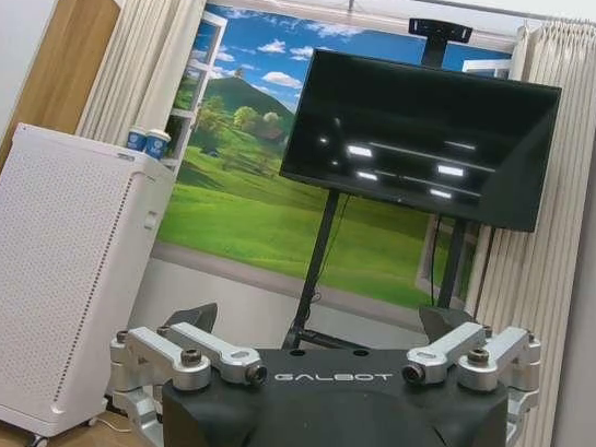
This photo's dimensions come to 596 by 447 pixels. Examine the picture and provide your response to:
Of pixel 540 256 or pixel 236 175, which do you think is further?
pixel 236 175

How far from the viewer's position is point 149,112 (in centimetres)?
195.2

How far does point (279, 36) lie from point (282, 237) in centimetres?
100.0

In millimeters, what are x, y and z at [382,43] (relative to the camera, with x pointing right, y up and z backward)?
(400, 860, -2013)

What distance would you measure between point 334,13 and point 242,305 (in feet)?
4.805

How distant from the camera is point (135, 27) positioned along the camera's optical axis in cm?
202.9

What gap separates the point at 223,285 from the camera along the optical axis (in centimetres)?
192.0

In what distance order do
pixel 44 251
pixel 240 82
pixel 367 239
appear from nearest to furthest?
pixel 44 251 → pixel 367 239 → pixel 240 82

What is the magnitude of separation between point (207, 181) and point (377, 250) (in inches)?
33.31

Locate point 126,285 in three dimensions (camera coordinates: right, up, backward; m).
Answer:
(-0.660, -0.239, -1.645)

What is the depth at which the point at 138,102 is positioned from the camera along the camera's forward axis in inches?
77.81

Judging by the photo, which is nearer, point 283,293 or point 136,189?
point 136,189

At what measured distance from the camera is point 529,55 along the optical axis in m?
1.821

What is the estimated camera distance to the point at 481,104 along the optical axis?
1.632m

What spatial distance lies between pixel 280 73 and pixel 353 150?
0.647 metres

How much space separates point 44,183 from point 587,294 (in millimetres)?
2048

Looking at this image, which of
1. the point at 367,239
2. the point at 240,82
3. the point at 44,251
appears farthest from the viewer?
the point at 240,82

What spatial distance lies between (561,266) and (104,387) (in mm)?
1773

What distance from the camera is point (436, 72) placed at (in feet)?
5.505

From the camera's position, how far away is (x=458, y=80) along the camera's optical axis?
165.9 centimetres

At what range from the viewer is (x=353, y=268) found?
6.091ft

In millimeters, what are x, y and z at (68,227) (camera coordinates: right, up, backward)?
(-823, -15, -1525)

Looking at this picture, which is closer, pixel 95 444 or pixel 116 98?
pixel 95 444
